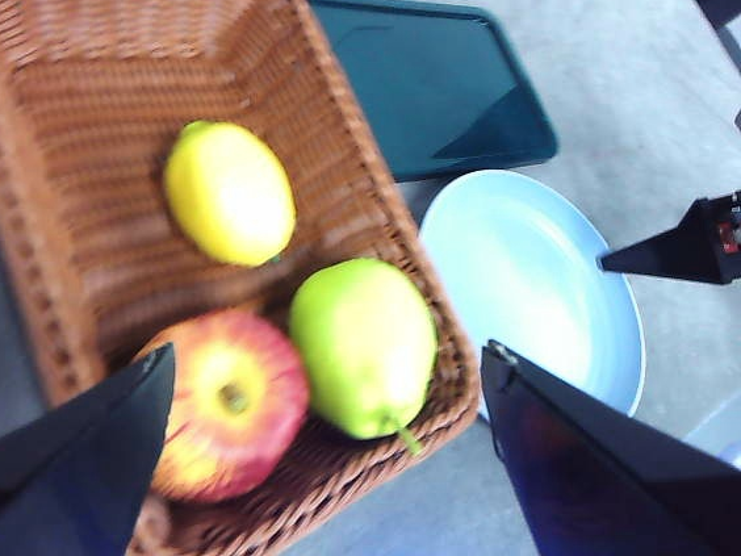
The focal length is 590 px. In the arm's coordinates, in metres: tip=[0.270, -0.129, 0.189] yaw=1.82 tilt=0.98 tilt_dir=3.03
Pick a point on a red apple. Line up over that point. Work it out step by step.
Red apple: at (227, 400)
Spot straight below the gripper: (151, 482)
Offset right in the picture ≈ 0.010 m
Offset up in the picture ≈ 0.020 m
Picture right, in the arm's axes = (cos(yaw), sin(yaw)) = (cos(1.82), sin(1.82)) = (-0.247, 0.969)
Picture up, in the arm's axes = (-sin(yaw), cos(yaw)) = (-0.969, -0.247)
Move = offset right × picture right + offset up × picture up = 0.010 × (-0.247, 0.969) + 0.020 × (-0.969, -0.247) = (-0.022, 0.005) m
Goal = tip + move = (0.270, -0.129) + (-0.022, 0.005) = (0.248, -0.124) m
Distance to move = √((-0.022)² + 0.005²) = 0.023 m
Lined up before the move (within 0.02 m)? 0.023 ≥ 0.02, so no
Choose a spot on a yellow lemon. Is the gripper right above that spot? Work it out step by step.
Yellow lemon: at (227, 192)
Spot straight below the gripper: (151, 482)
Offset right in the picture ≈ 0.005 m
Offset up in the picture ≈ 0.120 m
Picture right, in the arm's axes = (cos(yaw), sin(yaw)) = (cos(1.82), sin(1.82)) = (-0.247, 0.969)
Picture up, in the arm's axes = (-sin(yaw), cos(yaw)) = (-0.969, -0.247)
Move = offset right × picture right + offset up × picture up = 0.005 × (-0.247, 0.969) + 0.120 × (-0.969, -0.247) = (-0.118, -0.025) m
Goal = tip + move = (0.270, -0.129) + (-0.118, -0.025) = (0.152, -0.154) m
Distance to move = √((-0.118)² + (-0.025)²) = 0.121 m
Lined up (within 0.02 m)? 0.121 ≥ 0.02, so no
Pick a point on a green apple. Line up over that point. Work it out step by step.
Green apple: at (364, 345)
Spot straight below the gripper: (151, 482)
Offset right in the picture ≈ 0.068 m
Offset up in the picture ≈ 0.050 m
Picture right, in the arm's axes = (cos(yaw), sin(yaw)) = (cos(1.82), sin(1.82)) = (-0.247, 0.969)
Picture up, in the arm's axes = (-sin(yaw), cos(yaw)) = (-0.969, -0.247)
Move = offset right × picture right + offset up × picture up = 0.068 × (-0.247, 0.969) + 0.050 × (-0.969, -0.247) = (-0.065, 0.054) m
Goal = tip + move = (0.270, -0.129) + (-0.065, 0.054) = (0.205, -0.075) m
Distance to move = √((-0.065)² + 0.054²) = 0.085 m
Lined up before the move (within 0.02 m)? 0.085 ≥ 0.02, so no
